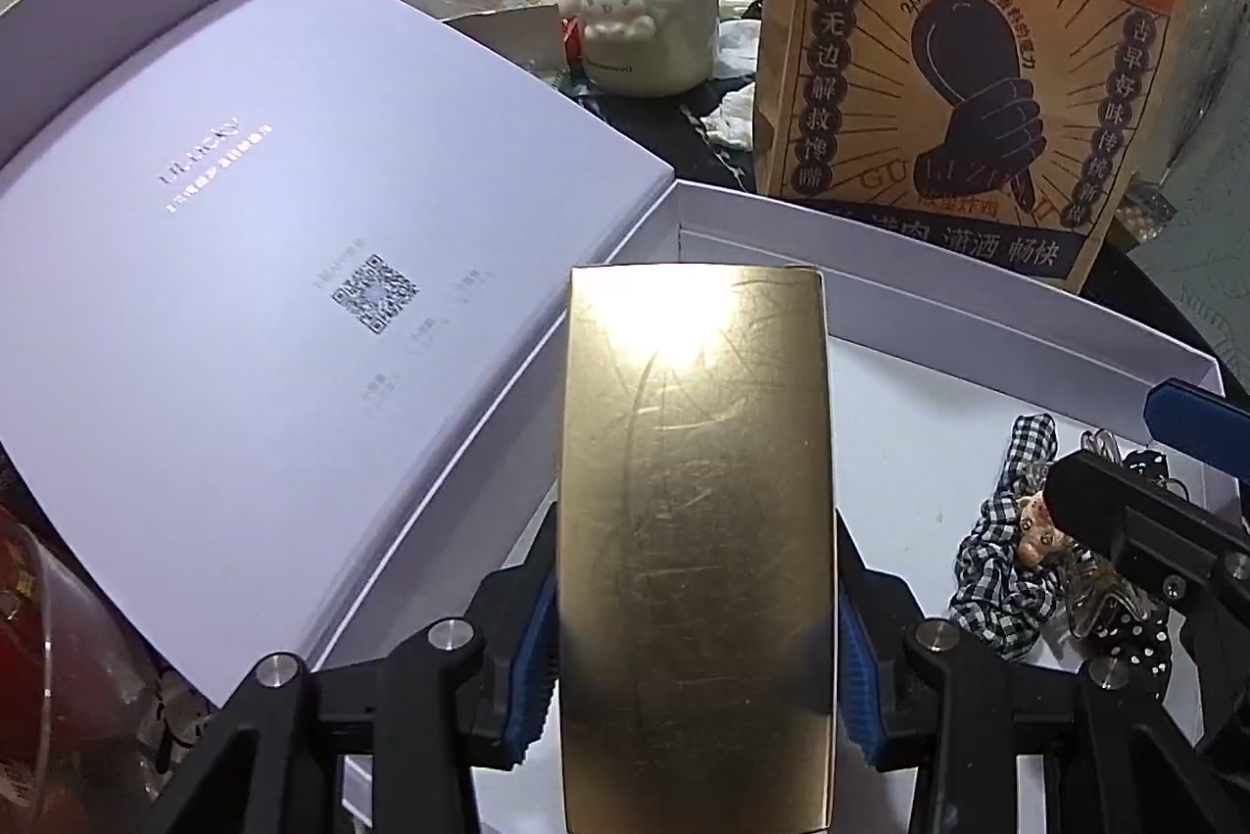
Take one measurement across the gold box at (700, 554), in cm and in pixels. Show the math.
Physical span ≈ 4.2 cm
Endpoints: (557, 554), (835, 554)
Span in the image = 835 - 557 = 278 px
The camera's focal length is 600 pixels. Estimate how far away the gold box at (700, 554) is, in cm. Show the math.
Depth = focal length · physical span / span in the image = 600 · 4.2 / 278 = 9.1 cm
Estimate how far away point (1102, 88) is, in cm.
16.5
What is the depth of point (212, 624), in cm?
9.7
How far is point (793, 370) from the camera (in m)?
0.100
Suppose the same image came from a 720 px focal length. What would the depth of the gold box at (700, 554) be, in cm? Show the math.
Depth = focal length · physical span / span in the image = 720 · 4.2 / 278 = 10.9 cm
